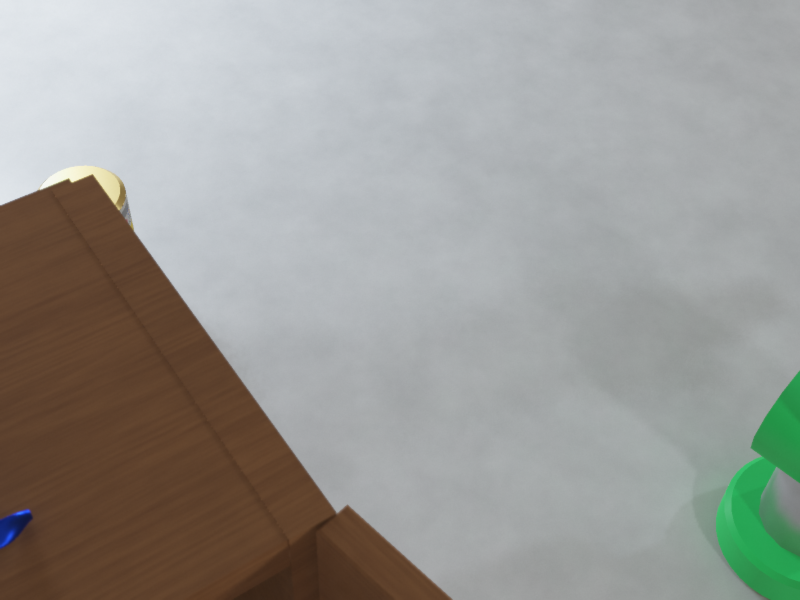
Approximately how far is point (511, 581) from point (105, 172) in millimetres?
466

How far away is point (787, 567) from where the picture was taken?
82.3 centimetres

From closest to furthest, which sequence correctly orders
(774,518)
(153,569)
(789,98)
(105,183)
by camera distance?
(153,569), (774,518), (105,183), (789,98)

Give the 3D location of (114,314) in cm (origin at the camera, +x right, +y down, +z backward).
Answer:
(-10.5, 0.5, -42.2)

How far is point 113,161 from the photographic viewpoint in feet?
3.68

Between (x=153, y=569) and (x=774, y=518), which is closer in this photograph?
(x=153, y=569)

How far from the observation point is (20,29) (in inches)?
49.20

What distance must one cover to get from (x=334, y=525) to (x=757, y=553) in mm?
550

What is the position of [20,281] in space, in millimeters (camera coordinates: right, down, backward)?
(-143, -7, -431)

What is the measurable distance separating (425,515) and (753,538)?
0.24 m

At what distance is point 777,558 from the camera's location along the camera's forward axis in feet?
2.71

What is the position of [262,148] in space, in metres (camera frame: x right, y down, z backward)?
(-0.137, -0.151, -1.140)

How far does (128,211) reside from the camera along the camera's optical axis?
0.95m

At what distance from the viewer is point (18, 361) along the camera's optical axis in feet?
1.34

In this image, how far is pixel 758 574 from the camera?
829 millimetres

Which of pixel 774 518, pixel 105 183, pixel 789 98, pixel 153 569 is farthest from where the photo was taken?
pixel 789 98

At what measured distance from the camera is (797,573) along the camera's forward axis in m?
0.82

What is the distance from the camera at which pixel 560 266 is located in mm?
1050

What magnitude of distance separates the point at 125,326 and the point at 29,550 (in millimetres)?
92

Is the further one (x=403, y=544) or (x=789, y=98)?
(x=789, y=98)

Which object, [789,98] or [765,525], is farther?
[789,98]

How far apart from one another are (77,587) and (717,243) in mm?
836

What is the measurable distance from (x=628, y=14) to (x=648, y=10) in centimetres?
2.5
